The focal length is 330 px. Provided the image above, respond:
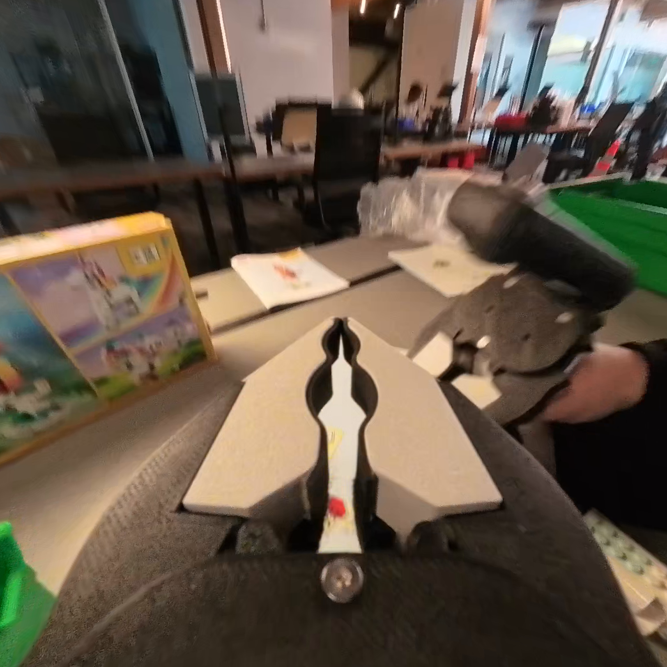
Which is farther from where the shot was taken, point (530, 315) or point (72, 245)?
point (72, 245)

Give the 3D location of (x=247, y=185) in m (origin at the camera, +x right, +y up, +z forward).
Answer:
(-1.090, 1.895, 4.449)

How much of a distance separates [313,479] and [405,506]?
0.02 meters

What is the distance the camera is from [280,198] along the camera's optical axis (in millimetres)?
4407

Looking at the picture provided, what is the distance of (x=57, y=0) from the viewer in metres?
4.22

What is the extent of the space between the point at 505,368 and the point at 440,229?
46.0 centimetres

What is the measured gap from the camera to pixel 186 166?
2113 millimetres

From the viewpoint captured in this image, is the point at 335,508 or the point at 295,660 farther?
the point at 335,508

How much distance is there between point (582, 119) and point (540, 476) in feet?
20.52

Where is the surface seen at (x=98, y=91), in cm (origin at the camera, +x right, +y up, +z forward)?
(-309.2, 318.1, 471.8)

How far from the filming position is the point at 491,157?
4.99 m

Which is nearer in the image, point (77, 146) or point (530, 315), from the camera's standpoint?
point (530, 315)

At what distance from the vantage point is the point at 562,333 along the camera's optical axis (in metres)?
0.17

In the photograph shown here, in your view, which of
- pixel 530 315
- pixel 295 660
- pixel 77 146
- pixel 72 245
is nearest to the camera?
pixel 295 660

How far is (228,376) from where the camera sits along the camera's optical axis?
0.33m

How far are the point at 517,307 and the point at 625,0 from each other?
7421 millimetres

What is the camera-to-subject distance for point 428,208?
61.3cm

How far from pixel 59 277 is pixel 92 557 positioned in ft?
0.81

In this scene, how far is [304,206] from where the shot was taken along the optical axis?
2237 millimetres

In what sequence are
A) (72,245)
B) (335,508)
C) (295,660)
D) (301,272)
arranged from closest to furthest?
(295,660) < (335,508) < (72,245) < (301,272)

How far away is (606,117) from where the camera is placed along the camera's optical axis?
3599 mm

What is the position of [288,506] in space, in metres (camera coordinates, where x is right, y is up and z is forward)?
(-0.009, -0.035, 0.065)

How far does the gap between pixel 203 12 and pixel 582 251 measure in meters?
5.37
